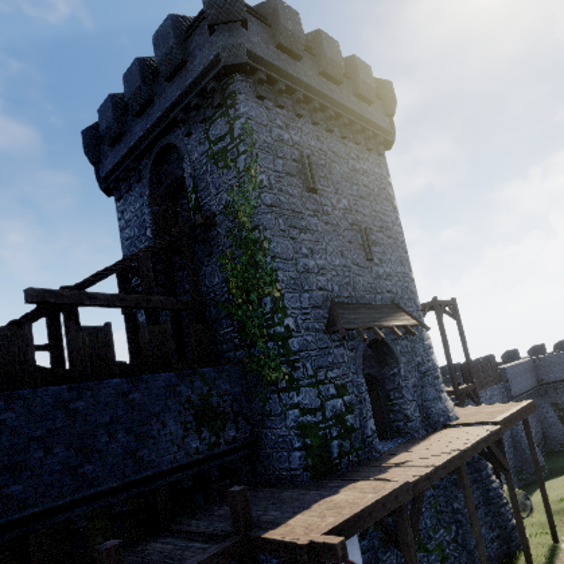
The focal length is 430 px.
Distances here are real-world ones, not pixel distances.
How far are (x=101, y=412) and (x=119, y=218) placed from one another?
13.1 meters

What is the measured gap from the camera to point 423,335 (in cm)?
1963

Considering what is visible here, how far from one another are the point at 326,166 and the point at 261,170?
4.00 metres

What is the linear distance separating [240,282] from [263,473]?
645cm

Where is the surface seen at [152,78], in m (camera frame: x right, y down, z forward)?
(-5.21, -8.14, 18.35)

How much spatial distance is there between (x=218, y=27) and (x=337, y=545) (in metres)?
15.8

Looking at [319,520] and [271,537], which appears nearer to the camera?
[271,537]

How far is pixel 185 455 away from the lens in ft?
38.8

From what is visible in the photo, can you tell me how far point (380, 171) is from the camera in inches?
841

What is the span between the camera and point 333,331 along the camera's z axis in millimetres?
14457

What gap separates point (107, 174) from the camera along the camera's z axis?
21272mm

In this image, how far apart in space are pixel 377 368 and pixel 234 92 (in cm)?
1193

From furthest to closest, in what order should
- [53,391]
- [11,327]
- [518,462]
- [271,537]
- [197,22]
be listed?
1. [518,462]
2. [197,22]
3. [11,327]
4. [53,391]
5. [271,537]

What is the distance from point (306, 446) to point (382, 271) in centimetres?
897

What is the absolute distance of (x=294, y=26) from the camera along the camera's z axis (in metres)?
17.2

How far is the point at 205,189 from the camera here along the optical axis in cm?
1657

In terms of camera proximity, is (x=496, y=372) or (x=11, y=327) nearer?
(x=11, y=327)

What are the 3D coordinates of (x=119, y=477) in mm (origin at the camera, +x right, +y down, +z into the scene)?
(-4004, 4809, 10274)

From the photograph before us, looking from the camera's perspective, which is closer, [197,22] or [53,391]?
[53,391]

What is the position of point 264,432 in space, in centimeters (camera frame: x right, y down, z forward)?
(-58, 501, 1387)

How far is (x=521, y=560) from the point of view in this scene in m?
16.5

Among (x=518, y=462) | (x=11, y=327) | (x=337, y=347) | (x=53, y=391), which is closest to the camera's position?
(x=53, y=391)

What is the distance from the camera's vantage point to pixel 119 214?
2142 cm
